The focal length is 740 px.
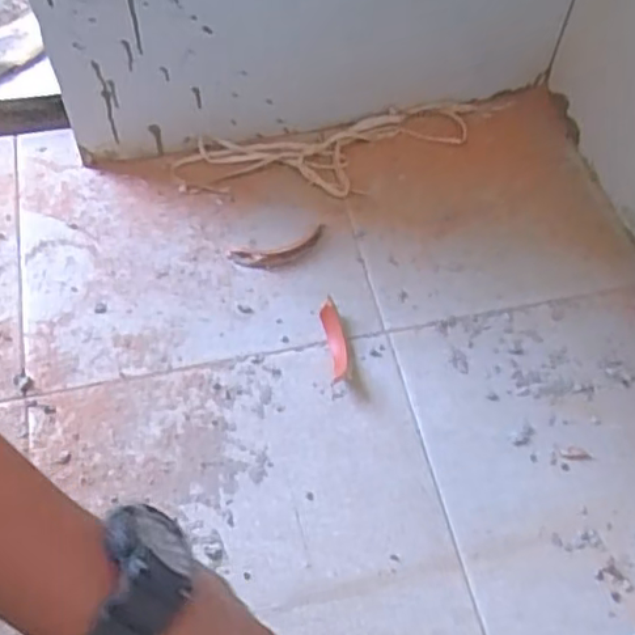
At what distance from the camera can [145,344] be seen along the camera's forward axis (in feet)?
2.086

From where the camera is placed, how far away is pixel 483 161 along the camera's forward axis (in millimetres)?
777

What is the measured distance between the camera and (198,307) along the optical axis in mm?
657

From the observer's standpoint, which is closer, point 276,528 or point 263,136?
point 276,528

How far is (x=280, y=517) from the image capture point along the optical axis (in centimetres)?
55.1

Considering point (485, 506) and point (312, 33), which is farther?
point (312, 33)

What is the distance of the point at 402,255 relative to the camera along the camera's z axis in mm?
699

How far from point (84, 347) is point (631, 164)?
0.580 m

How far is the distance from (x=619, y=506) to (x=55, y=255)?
533 millimetres

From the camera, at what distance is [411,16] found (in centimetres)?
72.6

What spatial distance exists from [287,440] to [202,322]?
133 mm

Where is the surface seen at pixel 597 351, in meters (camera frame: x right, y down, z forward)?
(0.247, 0.030, 0.646)

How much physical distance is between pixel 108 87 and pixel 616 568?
59.2cm

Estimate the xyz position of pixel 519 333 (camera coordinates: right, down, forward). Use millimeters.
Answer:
(180, 14, 657)

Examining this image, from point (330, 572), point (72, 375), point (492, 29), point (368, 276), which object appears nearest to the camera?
point (330, 572)

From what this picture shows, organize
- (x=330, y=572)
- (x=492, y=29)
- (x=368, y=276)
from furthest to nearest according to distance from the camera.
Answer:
(x=492, y=29), (x=368, y=276), (x=330, y=572)

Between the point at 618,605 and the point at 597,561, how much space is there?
0.109 feet

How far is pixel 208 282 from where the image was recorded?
0.675 meters

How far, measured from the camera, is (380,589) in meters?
0.525

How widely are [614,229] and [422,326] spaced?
0.792ft

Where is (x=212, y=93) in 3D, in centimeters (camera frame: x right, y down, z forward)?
(-10.1, -21.6, 72.2)

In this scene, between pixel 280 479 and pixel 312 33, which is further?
pixel 312 33

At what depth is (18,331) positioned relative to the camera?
24.99 inches
